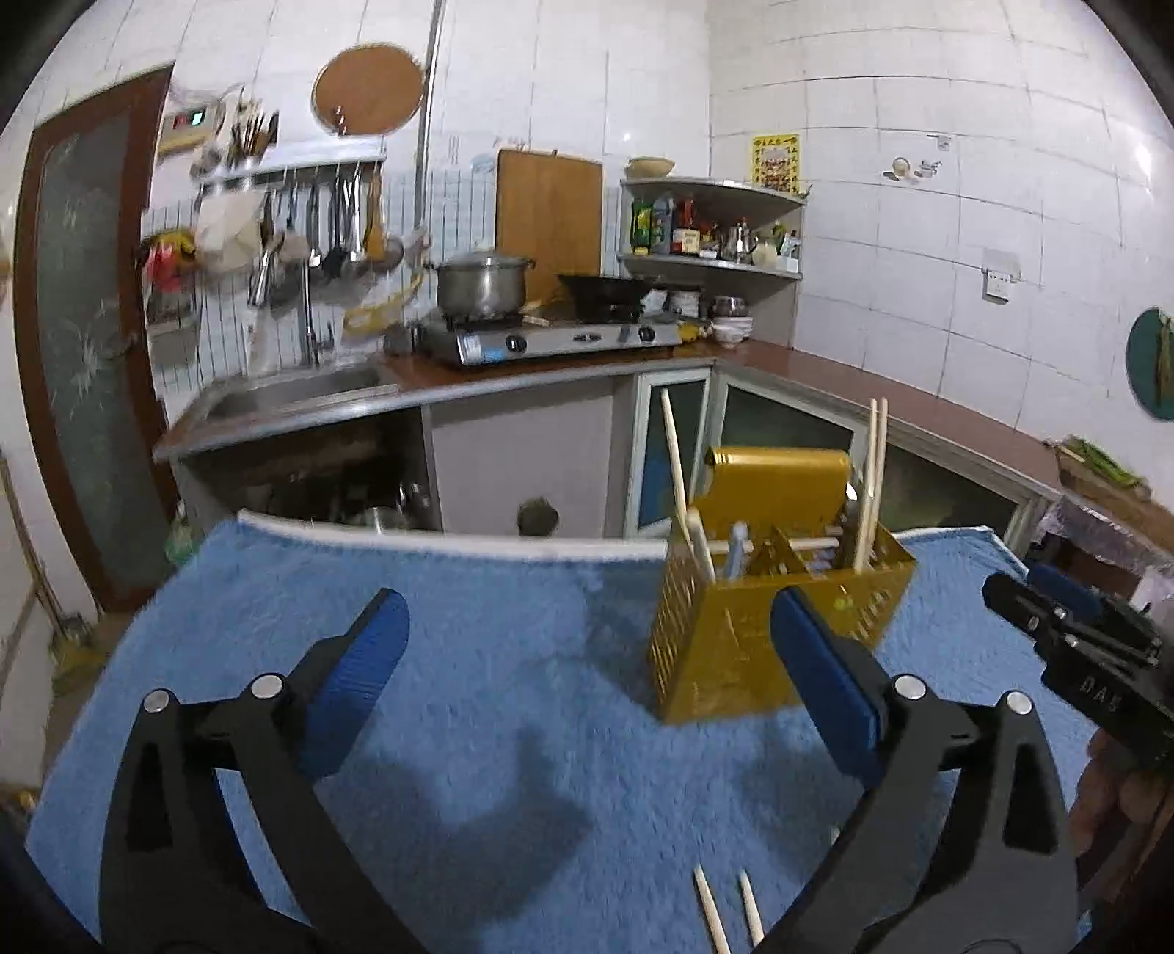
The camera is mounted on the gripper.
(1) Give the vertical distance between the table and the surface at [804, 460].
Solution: 15.7 cm
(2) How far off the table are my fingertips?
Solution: 17.8 cm
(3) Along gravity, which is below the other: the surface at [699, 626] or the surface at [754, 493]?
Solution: the surface at [699, 626]
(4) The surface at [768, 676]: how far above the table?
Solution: 4.6 cm
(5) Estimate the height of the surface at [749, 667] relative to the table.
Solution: 5.8 cm
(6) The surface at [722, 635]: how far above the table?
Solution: 9.0 cm
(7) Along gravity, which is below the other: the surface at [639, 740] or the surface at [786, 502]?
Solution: the surface at [639, 740]
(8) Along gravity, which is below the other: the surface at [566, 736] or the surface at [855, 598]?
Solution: the surface at [566, 736]
